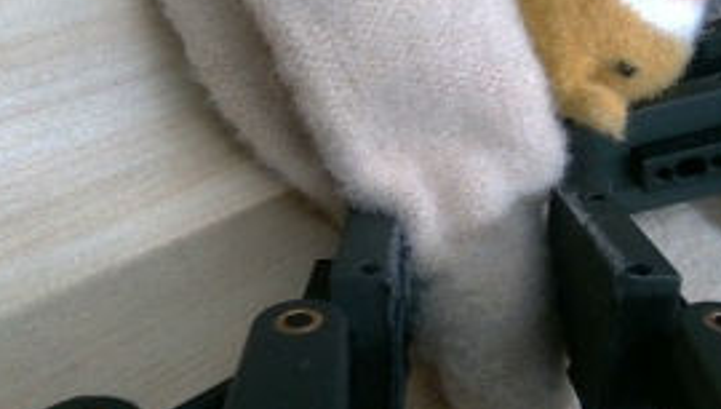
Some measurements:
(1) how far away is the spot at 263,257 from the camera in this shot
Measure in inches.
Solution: About 4.1 in.
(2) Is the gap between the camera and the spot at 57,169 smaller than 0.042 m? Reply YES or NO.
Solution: NO.
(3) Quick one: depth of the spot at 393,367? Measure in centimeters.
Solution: About 7.4 cm.
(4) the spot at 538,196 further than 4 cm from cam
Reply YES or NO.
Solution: YES.
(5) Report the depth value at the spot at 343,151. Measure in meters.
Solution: About 0.084 m.
